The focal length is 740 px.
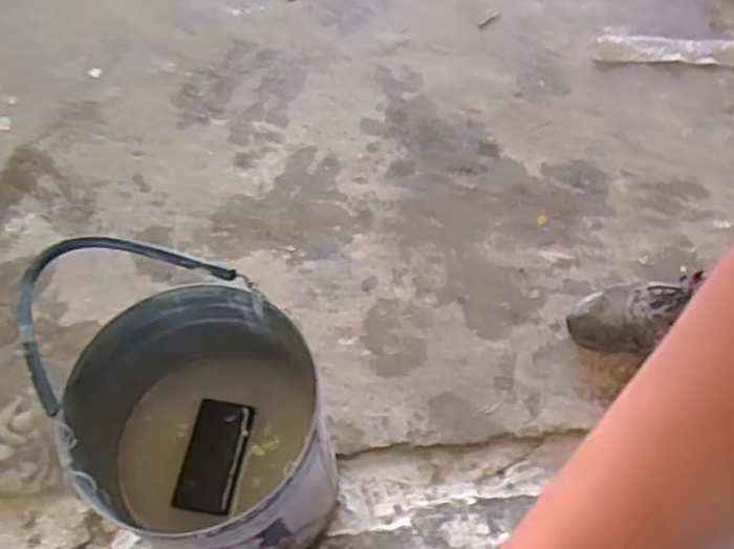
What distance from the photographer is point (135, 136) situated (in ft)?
4.577

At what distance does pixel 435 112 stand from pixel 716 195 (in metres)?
0.529

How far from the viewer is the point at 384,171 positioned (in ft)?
4.397

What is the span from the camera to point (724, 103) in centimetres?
142.8

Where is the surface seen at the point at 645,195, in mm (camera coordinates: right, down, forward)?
(498, -142, 1316)

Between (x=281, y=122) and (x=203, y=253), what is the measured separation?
0.311 metres

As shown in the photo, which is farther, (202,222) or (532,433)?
(202,222)

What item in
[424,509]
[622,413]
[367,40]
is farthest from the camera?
[367,40]

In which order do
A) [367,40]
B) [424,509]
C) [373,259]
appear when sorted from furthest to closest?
1. [367,40]
2. [373,259]
3. [424,509]

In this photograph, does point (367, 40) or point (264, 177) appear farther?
point (367, 40)

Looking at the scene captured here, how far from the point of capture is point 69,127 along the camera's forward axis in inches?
55.53

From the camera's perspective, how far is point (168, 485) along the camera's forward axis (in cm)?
88.1

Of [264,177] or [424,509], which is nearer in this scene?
[424,509]

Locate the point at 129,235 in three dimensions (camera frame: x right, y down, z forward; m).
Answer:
(-0.407, -0.067, 1.260)

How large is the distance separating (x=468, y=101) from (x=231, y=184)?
486 mm

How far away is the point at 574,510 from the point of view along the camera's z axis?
31.2 cm

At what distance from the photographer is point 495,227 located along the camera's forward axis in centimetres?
127.1

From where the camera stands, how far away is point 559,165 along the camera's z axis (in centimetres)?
134.9

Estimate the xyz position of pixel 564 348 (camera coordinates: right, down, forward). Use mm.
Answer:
(311, 116, 1156)

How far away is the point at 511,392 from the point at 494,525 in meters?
0.201

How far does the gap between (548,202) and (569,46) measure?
410 millimetres

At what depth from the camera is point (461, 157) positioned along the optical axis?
1.366 m

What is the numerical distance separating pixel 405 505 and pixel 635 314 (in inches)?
17.68
